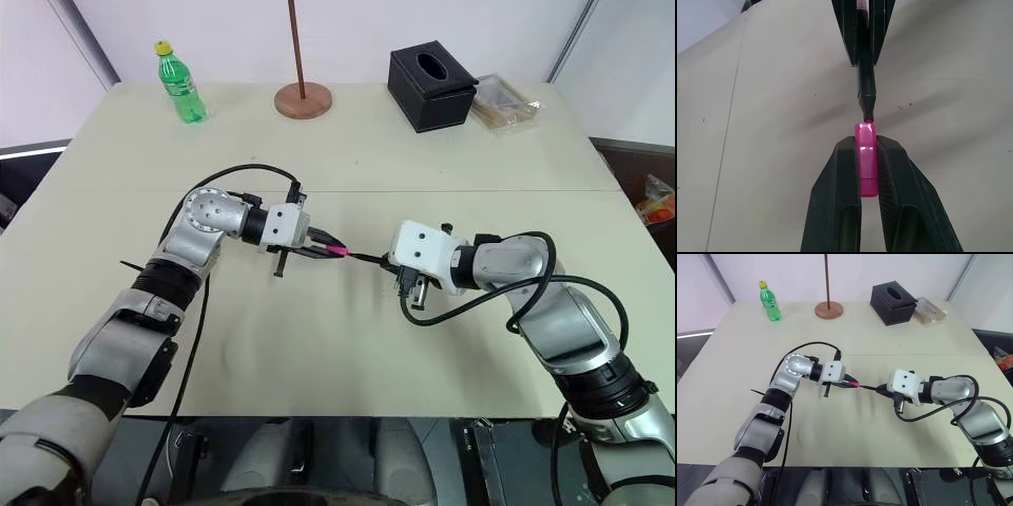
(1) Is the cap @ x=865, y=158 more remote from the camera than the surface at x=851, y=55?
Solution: No.
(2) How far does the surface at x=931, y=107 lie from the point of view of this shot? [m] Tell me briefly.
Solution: From the lens, the surface at x=931, y=107 is about 0.178 m away.
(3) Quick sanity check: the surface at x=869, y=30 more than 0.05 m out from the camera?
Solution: Yes.
